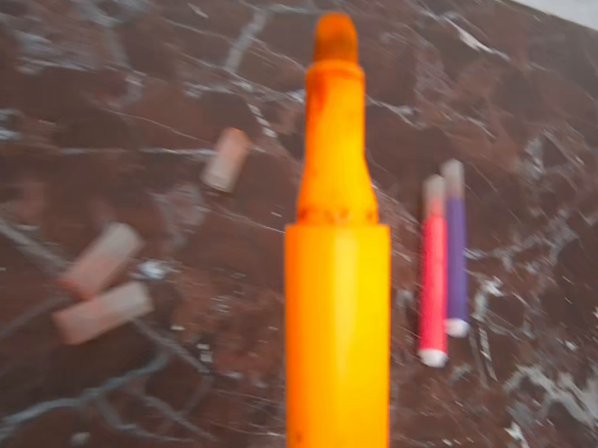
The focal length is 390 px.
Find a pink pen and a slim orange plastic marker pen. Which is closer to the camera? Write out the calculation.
Pink pen: at (432, 308), depth ≈ 24.5 cm
Slim orange plastic marker pen: at (354, 385), depth ≈ 5.3 cm
Comparison: 5.3 < 24.5
Closer: slim orange plastic marker pen
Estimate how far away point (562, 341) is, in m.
0.29
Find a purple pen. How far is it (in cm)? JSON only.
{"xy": [451, 170], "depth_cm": 30.7}
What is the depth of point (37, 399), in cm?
16.8
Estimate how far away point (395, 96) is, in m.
0.34
